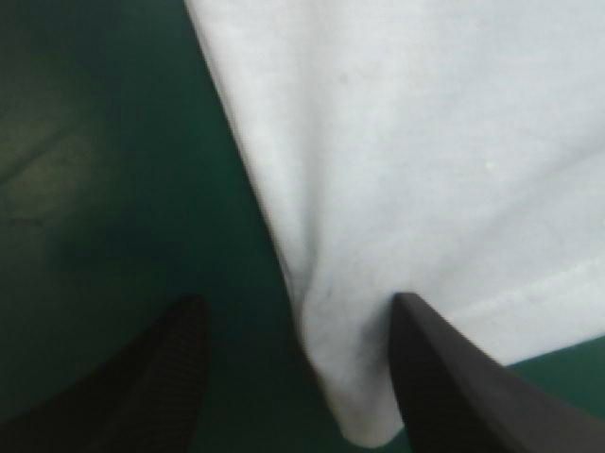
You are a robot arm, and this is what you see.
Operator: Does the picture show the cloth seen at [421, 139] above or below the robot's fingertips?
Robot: Above.
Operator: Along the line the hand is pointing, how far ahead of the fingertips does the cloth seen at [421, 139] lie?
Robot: ~0.6 cm.
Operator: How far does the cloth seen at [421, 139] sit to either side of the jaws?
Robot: Right by 2.7 cm.
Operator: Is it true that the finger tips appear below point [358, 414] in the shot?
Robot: No.
